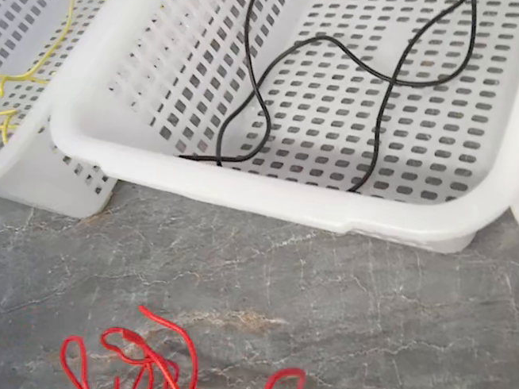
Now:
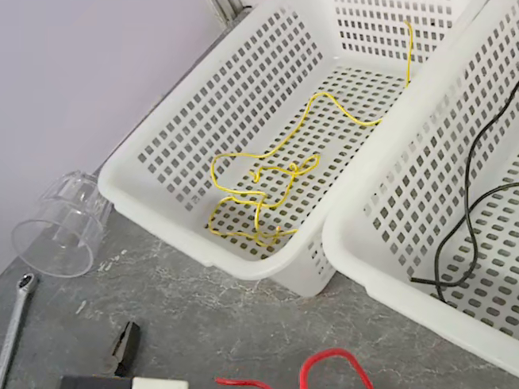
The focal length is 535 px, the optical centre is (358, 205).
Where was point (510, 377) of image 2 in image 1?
[310, 240]
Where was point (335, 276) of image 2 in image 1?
[116, 187]
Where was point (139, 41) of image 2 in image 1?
out of view
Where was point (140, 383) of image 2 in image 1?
moved
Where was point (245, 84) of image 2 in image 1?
out of view
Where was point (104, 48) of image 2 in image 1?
out of view
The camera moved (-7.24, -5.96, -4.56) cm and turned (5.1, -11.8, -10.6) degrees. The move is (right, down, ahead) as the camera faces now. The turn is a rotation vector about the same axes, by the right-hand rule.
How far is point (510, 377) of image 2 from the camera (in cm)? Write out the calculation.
Match in image 1: (310, 240)
Lens distortion: small, but non-square pixels can throw off triangulation
Depth by eye ~ 37.8 cm
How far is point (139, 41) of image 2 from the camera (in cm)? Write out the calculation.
Match in image 1: out of view, so can't triangulate
Depth by eye ~ 79.8 cm
